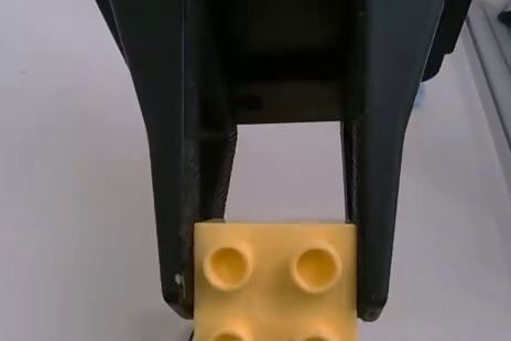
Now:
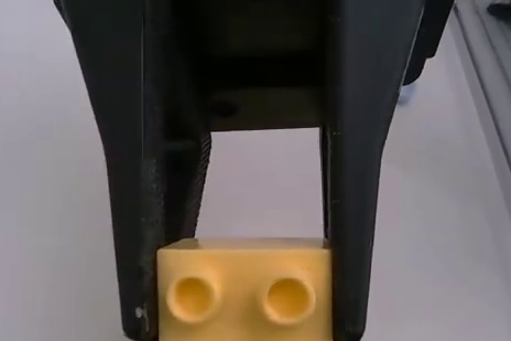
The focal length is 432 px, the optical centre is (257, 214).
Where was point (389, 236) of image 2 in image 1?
[398, 238]
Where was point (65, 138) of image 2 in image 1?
[84, 134]
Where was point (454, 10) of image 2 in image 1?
[468, 14]
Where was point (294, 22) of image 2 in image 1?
[323, 22]
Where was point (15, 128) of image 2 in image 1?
[37, 123]
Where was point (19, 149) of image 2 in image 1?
[40, 144]
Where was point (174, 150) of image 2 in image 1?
[206, 140]
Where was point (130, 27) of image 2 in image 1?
[177, 22]
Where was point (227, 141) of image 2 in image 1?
[241, 141]
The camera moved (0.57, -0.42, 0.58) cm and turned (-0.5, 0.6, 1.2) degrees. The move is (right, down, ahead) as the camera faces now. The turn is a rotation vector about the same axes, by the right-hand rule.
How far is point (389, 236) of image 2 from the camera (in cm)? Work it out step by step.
In image 1: (398, 238)
Lens distortion: small
Corrected for the turn = (398, 238) rotated by (0.5, -0.6, -1.2) degrees = (393, 231)
Disparity in y = 231 - 236 = -5 px, too small to triangulate
Depth ≈ 34.9 cm
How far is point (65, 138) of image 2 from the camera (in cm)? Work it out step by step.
In image 1: (84, 134)
Lens distortion: small
Corrected for the turn = (84, 134) rotated by (0.5, -0.6, -1.2) degrees = (77, 133)
Disparity in x = 77 - 65 = 12 px
Pixels from centre = 77 - 257 = -180 px
Depth = (focal length · move right - pixels from centre · move ahead) / disparity = (432 · 0.57 - (-180) · 0.58) / 12 = (246.24 - (-104.4)) / 12 = 350.64 / 12 = 29.2 cm
